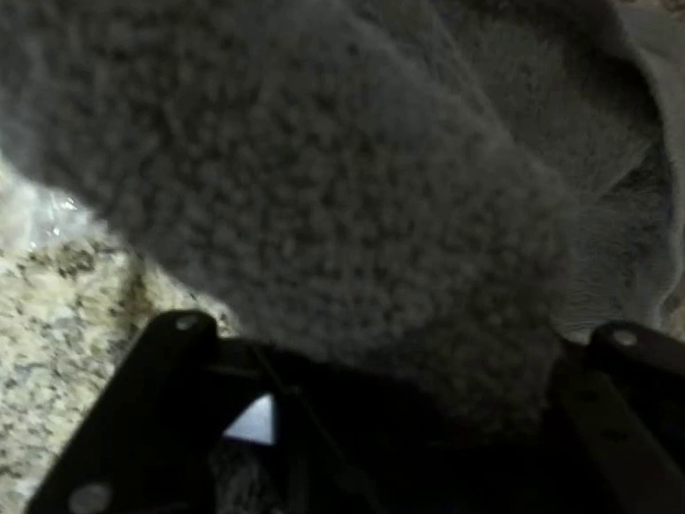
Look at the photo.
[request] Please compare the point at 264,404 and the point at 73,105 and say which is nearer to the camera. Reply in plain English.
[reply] For the point at 264,404 versus the point at 73,105, closer to the camera is the point at 73,105.
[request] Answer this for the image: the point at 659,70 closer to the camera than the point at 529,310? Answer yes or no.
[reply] no
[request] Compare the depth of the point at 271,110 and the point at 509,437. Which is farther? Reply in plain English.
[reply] Of the two, the point at 271,110 and the point at 509,437, the farther is the point at 509,437.
